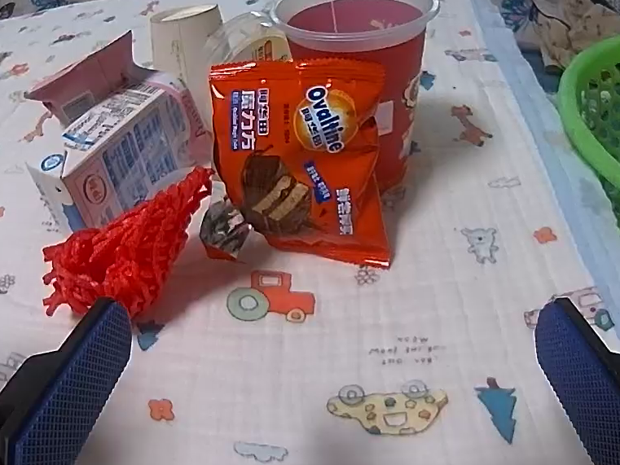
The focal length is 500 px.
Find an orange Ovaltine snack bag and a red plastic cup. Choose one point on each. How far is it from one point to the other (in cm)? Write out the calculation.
Orange Ovaltine snack bag: pixel (295, 129), depth: about 23.1 cm
Red plastic cup: pixel (367, 4), depth: about 29.8 cm
Offset in the image plane: about 9.1 cm
Depth offset = 29.8 - 23.1 = 6.7 cm
Total distance = sqrt(offset in the image plane^2 + depth offset^2) = sqrt(9.1^2 + 6.7^2) = 11.3 cm
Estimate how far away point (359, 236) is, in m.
0.25
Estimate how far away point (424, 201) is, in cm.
29.9
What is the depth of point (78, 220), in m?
0.26
